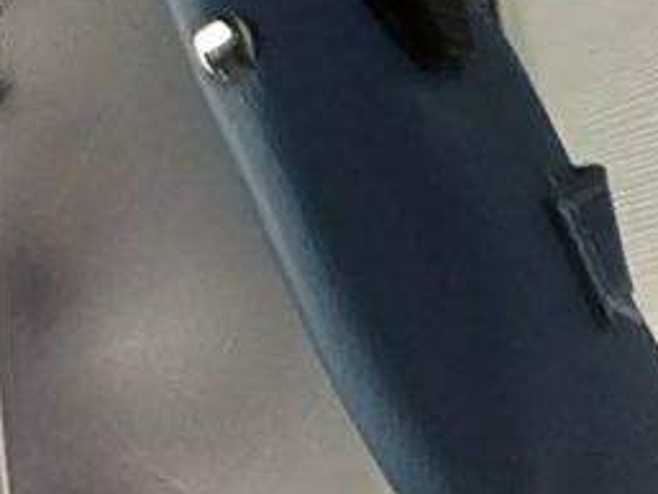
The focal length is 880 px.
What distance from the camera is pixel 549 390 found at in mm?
101

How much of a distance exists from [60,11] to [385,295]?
2.274 ft

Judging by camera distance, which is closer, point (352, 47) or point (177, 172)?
point (352, 47)

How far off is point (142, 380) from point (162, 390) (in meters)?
0.023

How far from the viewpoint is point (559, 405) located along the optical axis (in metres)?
0.102

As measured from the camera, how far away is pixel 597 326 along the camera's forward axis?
0.112 metres

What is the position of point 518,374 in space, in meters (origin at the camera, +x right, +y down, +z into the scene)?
(0.021, 0.015, 0.098)

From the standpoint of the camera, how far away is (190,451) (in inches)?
21.59

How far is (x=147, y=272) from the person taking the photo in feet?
1.939

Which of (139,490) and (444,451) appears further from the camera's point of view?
(139,490)

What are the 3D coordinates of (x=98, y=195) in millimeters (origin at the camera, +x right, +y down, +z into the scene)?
(-171, -35, 641)

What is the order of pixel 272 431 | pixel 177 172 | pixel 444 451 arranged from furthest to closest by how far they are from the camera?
pixel 177 172
pixel 272 431
pixel 444 451

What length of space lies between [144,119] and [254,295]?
17.1 centimetres

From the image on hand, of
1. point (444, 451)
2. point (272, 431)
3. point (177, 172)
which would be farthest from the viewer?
point (177, 172)

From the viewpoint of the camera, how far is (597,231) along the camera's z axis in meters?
0.120

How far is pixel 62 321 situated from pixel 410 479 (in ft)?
1.991

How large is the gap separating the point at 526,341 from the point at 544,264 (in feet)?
0.039

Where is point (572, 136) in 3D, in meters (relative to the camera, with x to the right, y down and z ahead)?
(0.113, -0.051, 0.396)

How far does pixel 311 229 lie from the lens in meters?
0.091

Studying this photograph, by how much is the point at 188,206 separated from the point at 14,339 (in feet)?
0.819

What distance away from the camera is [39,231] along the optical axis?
2.284 feet

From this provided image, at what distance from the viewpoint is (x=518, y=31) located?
419mm

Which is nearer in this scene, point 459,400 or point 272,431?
point 459,400
